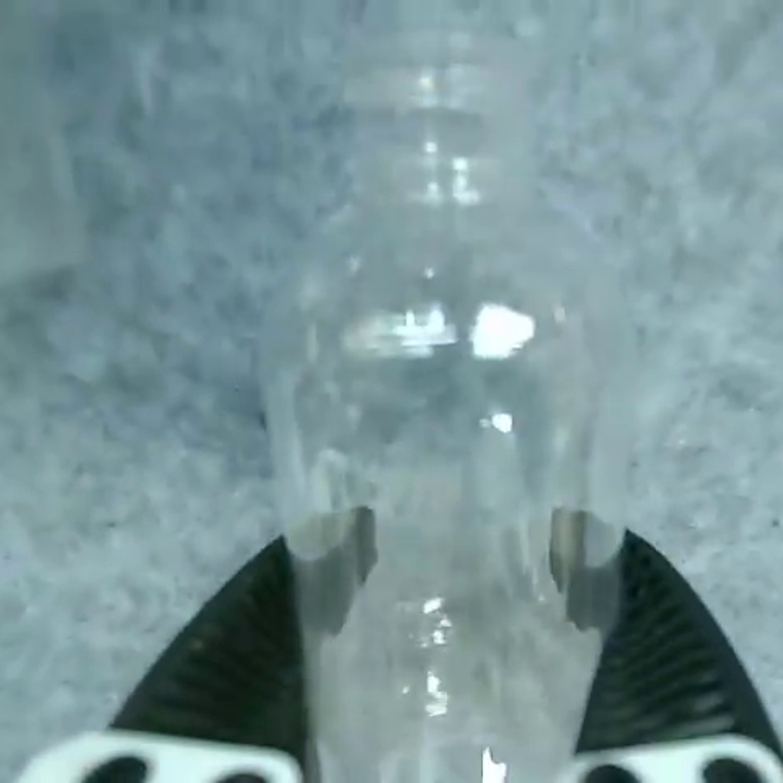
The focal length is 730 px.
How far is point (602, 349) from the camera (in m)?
0.118
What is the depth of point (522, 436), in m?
0.118
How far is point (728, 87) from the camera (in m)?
0.110
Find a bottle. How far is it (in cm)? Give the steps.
Position in the image: (377, 338)
Edges: (266, 406), (628, 406)
Span in the image = 628 − 266 = 362 px
True span ≈ 6.1 cm
Distance = focal length × true span / span in the image = 730 × 6.1 / 362 = 12.3 cm
